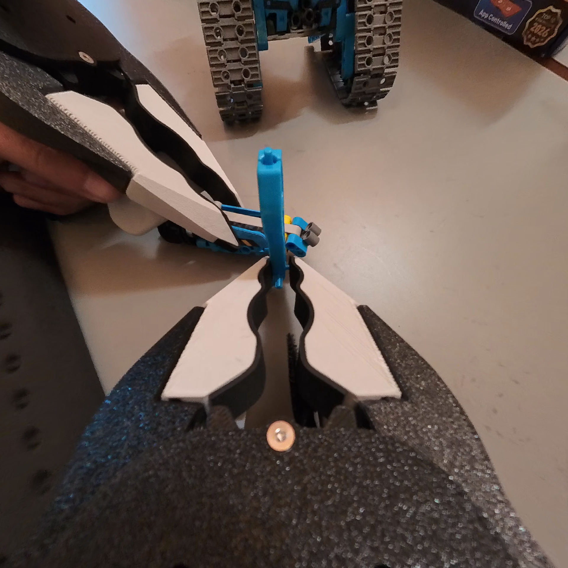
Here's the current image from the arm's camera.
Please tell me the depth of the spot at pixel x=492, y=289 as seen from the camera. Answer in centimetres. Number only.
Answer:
17.0
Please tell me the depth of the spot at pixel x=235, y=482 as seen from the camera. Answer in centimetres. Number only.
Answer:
4.5
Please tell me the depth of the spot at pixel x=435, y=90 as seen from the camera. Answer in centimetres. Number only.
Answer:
24.3
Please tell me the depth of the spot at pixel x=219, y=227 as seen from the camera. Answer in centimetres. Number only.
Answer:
14.2
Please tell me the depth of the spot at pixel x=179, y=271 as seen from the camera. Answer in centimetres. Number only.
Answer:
17.4
